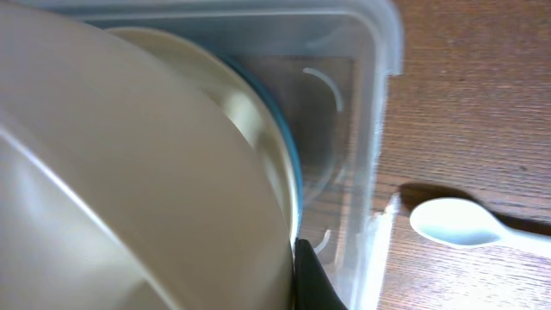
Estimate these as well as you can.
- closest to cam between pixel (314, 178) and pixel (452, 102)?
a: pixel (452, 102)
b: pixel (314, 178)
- a
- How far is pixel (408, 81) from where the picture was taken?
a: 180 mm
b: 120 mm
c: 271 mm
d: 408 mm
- a
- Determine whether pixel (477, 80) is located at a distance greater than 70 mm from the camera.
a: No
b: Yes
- b
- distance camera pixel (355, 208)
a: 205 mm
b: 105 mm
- a
